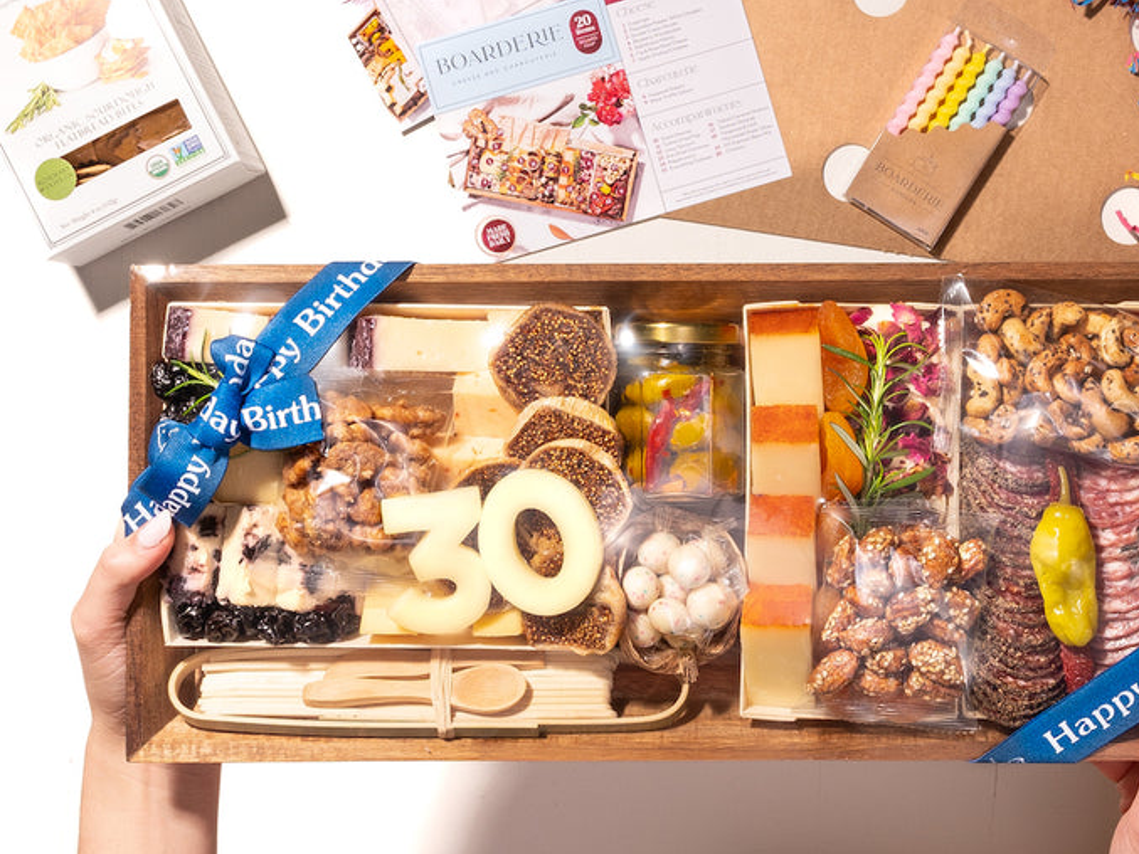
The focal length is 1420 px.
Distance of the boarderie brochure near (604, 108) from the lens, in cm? About 75.7 cm.
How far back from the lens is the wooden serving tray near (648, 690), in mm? Close to 605 mm.
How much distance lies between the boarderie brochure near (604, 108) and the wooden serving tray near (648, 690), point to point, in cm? Just about 33.0 cm.
